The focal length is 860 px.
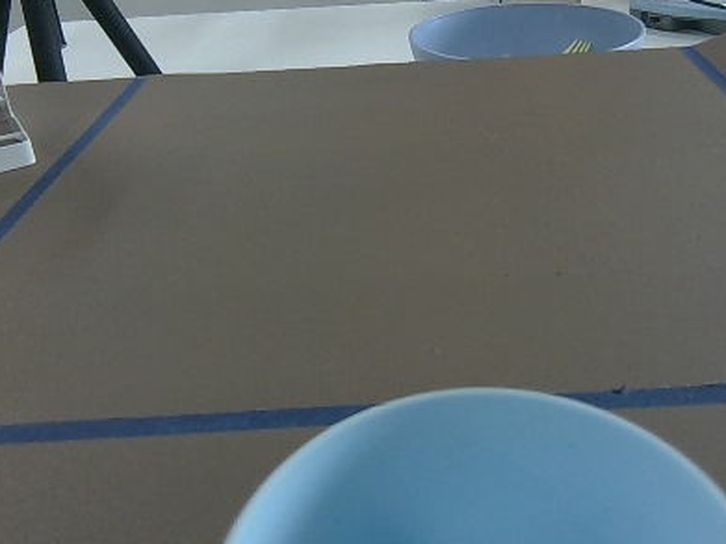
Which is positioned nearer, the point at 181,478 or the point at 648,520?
the point at 648,520

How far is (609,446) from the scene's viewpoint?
0.148 metres

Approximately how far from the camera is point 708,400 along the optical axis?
0.901 feet

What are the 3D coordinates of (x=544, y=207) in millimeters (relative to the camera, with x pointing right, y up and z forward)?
(87, 31, 406)

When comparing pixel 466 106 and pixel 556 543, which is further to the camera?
pixel 466 106

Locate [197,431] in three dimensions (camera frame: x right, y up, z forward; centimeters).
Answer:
(-5.3, -5.1, 28.7)

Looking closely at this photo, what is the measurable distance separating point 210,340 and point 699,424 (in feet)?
0.581

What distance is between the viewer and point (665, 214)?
15.24 inches

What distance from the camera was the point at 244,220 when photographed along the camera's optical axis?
42.2cm

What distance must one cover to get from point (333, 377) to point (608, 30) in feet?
1.820

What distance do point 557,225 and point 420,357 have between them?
0.378 feet

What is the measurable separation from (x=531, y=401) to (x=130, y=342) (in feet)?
0.718

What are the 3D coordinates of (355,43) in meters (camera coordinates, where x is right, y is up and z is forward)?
(-0.009, 0.287, 1.078)

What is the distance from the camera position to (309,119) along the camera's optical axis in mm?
539

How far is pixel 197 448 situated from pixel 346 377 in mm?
55

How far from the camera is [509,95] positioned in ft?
1.797

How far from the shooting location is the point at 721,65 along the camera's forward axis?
560 millimetres

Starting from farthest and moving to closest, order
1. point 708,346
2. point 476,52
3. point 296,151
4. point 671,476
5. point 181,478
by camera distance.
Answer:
1. point 476,52
2. point 296,151
3. point 708,346
4. point 181,478
5. point 671,476

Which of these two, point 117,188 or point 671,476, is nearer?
point 671,476

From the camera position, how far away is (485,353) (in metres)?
0.309

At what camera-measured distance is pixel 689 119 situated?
1.598 feet

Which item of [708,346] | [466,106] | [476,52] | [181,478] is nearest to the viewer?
[181,478]

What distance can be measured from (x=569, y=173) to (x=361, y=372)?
0.187 m
